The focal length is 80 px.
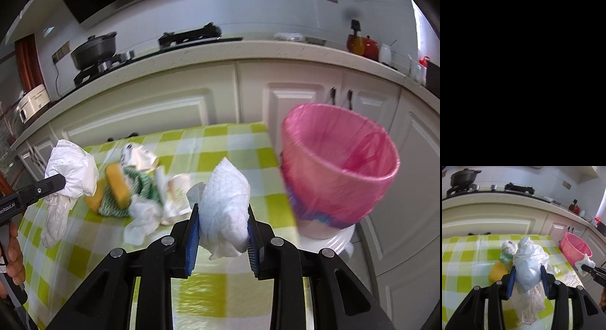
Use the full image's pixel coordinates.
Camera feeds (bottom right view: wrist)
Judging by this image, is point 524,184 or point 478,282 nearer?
point 478,282

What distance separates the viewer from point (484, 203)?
264 mm

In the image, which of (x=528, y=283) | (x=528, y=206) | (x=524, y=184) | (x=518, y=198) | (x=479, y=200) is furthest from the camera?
(x=524, y=184)

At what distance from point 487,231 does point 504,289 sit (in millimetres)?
375

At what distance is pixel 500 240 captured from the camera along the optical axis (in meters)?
0.352

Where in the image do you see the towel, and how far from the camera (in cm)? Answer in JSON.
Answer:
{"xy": [580, 264], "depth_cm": 19.4}

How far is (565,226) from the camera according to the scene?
53.5 cm

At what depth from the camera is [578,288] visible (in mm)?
57

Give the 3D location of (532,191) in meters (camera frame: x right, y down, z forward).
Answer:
(0.055, -0.409, 0.451)

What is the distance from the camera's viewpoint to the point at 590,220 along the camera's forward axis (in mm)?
704

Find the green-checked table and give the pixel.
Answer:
[459, 262]

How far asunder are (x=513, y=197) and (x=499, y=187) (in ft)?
1.954

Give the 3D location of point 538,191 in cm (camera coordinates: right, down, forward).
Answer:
(16.4, -70.5, 76.8)

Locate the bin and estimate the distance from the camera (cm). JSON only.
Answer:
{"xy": [575, 250], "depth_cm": 33.1}

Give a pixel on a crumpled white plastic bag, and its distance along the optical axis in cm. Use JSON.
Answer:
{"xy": [530, 265], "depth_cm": 10.0}

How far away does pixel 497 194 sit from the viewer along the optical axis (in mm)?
240

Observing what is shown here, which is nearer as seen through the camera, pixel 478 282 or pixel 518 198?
pixel 478 282

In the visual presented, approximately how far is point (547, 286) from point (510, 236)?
1.133 feet

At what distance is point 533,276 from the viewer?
0.319ft

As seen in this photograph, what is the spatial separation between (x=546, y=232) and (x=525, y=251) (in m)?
0.446

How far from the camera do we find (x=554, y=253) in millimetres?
375
